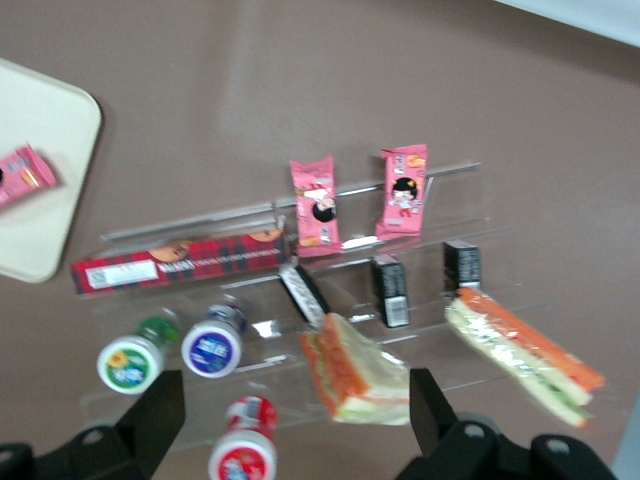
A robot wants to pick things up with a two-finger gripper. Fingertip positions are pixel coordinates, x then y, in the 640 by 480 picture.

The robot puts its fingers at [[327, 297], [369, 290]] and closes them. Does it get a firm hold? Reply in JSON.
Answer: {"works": false, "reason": "misses"}

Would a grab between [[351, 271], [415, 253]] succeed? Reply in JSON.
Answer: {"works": true}

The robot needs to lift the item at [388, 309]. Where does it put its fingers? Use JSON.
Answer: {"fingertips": [[357, 266], [415, 297]]}

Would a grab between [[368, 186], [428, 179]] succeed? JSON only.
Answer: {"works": true}

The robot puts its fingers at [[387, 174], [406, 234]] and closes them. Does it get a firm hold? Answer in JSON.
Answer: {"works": false, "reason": "too_narrow"}

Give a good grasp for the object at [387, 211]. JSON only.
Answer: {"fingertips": [[366, 194], [430, 187]]}

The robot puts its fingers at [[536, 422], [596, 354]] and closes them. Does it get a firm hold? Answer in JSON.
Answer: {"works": true}

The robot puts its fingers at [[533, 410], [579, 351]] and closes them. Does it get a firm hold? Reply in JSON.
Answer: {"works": true}

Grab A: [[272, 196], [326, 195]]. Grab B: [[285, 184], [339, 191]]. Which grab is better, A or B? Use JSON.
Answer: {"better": "B", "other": "finger_hits_object"}

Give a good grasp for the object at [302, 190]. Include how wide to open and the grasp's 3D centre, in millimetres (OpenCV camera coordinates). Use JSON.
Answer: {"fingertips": [[288, 195], [340, 195]], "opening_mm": 68, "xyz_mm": [-13, -59, 503]}

